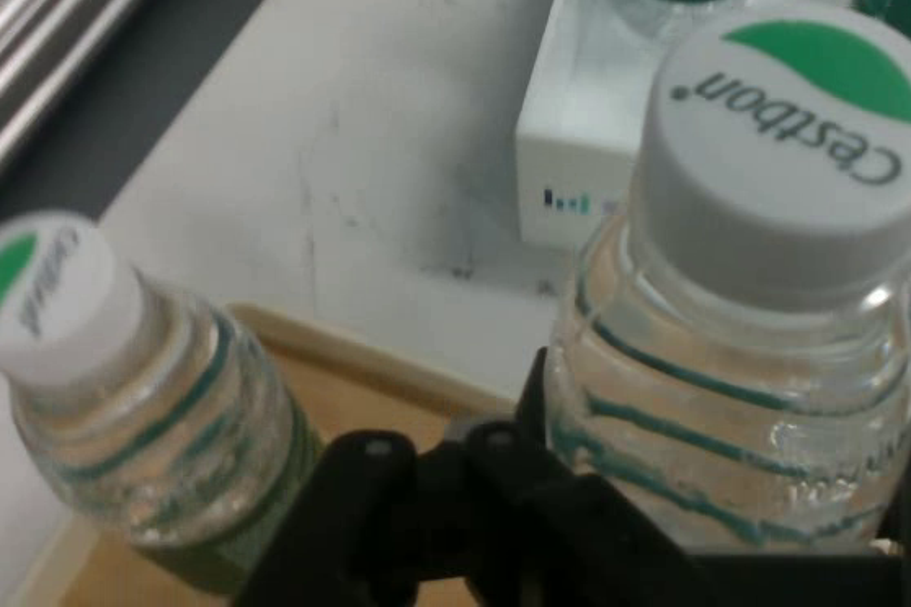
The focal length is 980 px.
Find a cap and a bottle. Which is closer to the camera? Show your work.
Cap: at (71, 297), depth ≈ 19.4 cm
Bottle: at (157, 420), depth ≈ 21.8 cm
Comparison: 19.4 < 21.8
Closer: cap
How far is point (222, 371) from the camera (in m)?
0.234
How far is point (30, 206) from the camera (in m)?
0.589
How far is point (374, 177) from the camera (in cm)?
43.8
